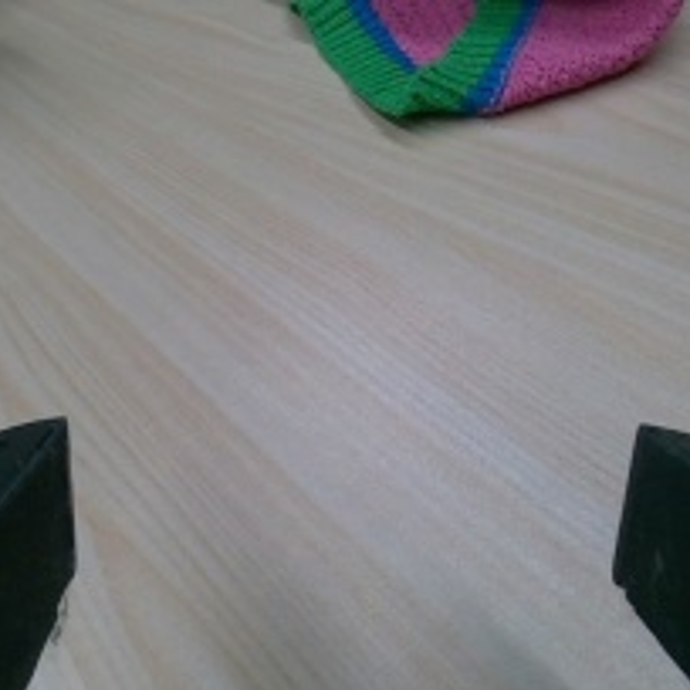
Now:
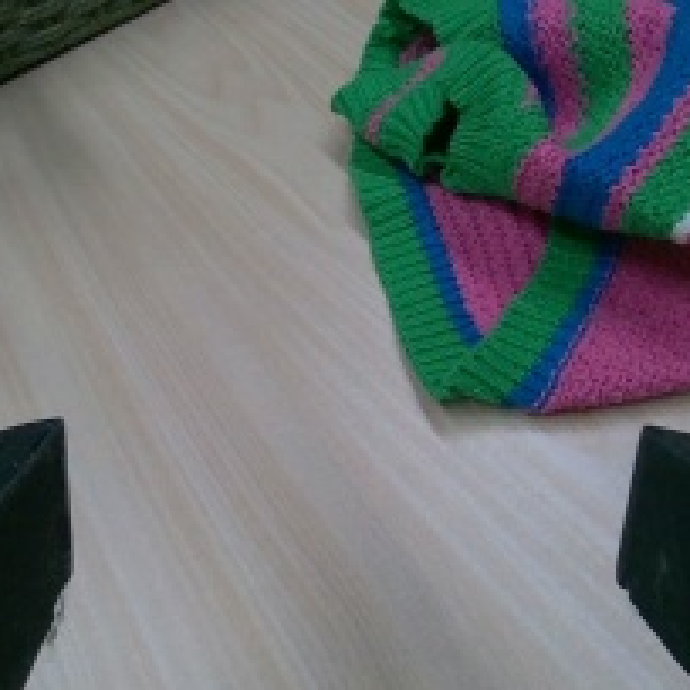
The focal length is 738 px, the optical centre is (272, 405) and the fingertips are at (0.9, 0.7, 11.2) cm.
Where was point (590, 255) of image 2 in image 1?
[517, 4]
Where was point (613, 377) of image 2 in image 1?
[558, 62]
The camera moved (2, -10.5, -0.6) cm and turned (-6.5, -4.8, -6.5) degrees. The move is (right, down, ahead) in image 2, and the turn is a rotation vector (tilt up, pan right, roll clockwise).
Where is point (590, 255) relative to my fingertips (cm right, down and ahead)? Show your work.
In image 1: (517, 4)
Lens distortion: small
Without the rotation = (517, 4) rotated by (6.5, 4.8, 6.5) degrees = (663, -91)
Parallax in y = -91 - 255 = -346 px
Pixels from centre = -91 - 405 = -496 px
Depth = (focal length * move down - pixels from centre * move ahead) / parallax = (738 * (-10.5) - (-496) * (-0.6)) / (-346) = (-7749 - 297.6) / (-346) = -8046.6 / (-346) = 23.3 cm
Right of the camera = (x - centre x) * depth / focal length = (590 - 272) * 23.3 / 738 = 10.0 cm
Down from the camera = (y - centre y) * depth / focal length = (255 - 405) * 23.3 / 738 = -4.7 cm
Offset = (right, down, depth) - fingertips = (10.0, -4.7, 23.3) - (0.9, 0.7, 11.2) = (9.1, -5.4, 12.1) cm
Is that point where the fingertips would close? no
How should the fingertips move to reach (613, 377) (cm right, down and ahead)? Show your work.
In image 1: (558, 62)
Lens distortion: small
Without the rotation = (558, 62) rotated by (6.5, 4.8, 6.5) degrees = (699, -20)
Parallax in y = -20 - 377 = -397 px
Pixels from centre = -20 - 405 = -425 px
Depth = (focal length * move down - pixels from centre * move ahead) / parallax = (738 * (-10.5) - (-425) * (-0.6)) / (-397) = (-7749 - 255) / (-397) = -8004 / (-397) = 20.2 cm
Right of the camera = (x - centre x) * depth / focal length = (613 - 272) * 20.2 / 738 = 9.3 cm
Down from the camera = (y - centre y) * depth / focal length = (377 - 405) * 20.2 / 738 = -0.8 cm
Offset = (right, down, depth) - fingertips = (9.3, -0.8, 20.2) - (0.9, 0.7, 11.2) = (8.4, -1.5, 9.0) cm
Is that point where the fingertips would close? no
